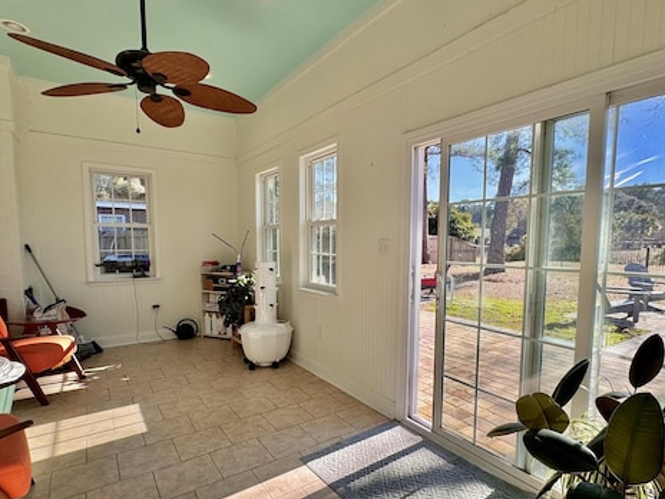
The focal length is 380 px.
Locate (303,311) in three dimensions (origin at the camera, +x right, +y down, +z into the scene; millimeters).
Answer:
(-296, 674, 3952)

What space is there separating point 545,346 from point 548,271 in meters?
0.39

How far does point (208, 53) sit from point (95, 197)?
95.1 inches

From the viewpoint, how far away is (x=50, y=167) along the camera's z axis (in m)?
4.51

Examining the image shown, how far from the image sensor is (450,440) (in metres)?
2.34

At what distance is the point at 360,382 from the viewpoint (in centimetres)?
311

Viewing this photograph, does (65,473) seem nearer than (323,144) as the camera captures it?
Yes

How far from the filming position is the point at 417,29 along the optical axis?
2.56 m

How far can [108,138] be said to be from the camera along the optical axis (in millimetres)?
4772

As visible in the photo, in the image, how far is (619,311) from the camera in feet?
5.37

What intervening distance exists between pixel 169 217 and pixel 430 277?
11.4 ft

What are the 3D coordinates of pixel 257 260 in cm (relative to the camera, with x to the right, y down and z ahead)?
(-98, 17, 509)

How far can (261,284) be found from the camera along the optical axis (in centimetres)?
396

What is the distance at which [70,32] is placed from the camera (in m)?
3.34

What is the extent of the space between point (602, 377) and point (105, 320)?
515cm

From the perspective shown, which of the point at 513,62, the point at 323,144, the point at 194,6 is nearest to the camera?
the point at 513,62

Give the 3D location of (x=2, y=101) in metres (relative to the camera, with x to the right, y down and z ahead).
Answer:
(-3.18, -1.41, 3.95)

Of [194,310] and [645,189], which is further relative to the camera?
[194,310]

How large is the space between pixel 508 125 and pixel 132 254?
4.69 metres

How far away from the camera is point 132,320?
16.2 ft

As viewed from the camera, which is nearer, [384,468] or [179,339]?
[384,468]

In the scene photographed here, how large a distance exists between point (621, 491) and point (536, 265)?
1.20 metres

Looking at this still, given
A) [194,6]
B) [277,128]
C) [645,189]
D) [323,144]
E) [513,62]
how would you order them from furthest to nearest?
[277,128], [323,144], [194,6], [513,62], [645,189]
